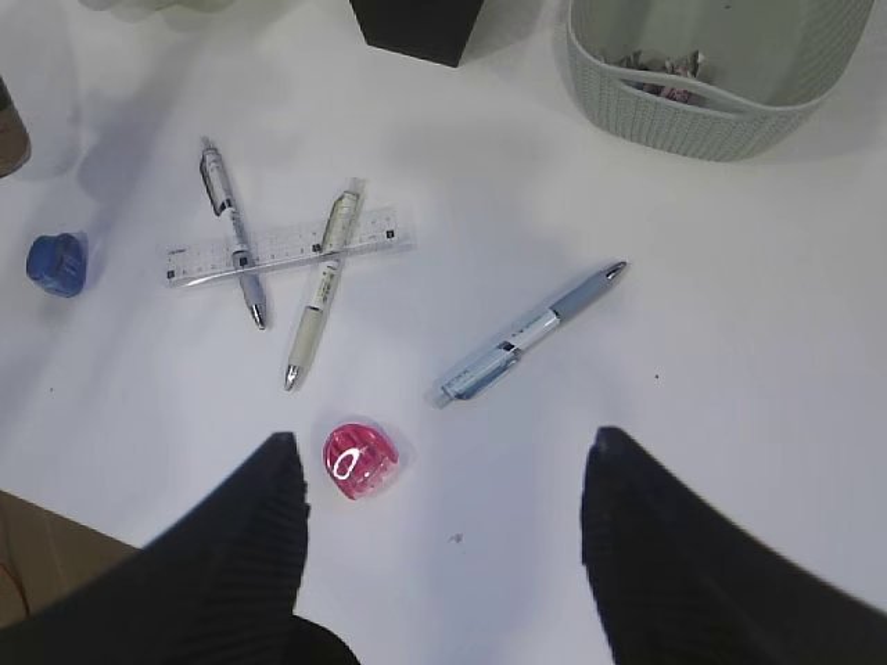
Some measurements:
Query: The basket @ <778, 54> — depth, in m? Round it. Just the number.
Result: 0.45
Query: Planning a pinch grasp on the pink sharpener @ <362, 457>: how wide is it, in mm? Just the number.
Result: 39
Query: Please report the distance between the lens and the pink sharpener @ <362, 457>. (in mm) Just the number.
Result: 402
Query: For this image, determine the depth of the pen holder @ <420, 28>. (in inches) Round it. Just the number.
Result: 18
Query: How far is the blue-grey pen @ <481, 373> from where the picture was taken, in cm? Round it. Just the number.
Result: 41
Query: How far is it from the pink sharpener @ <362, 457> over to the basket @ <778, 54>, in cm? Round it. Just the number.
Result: 37
